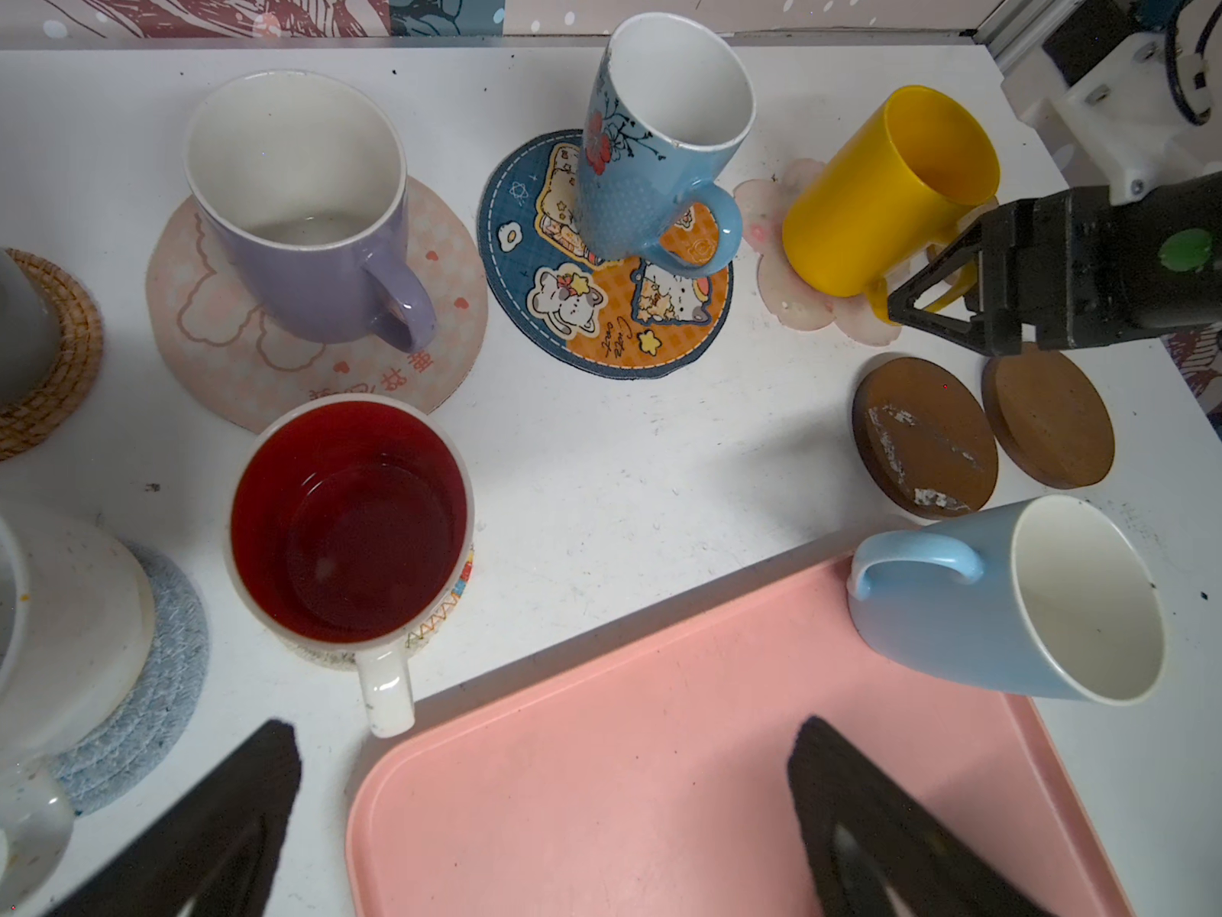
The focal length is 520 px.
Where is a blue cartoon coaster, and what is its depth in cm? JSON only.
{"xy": [622, 319], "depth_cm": 33.3}
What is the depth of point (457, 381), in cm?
29.4
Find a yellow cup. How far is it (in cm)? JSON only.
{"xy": [872, 179], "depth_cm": 30.0}
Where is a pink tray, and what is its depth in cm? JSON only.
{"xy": [602, 794], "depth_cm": 25.0}
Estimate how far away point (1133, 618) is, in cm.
23.3
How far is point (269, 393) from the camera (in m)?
0.27
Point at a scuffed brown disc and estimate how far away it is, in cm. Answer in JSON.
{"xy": [922, 434], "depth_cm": 35.1}
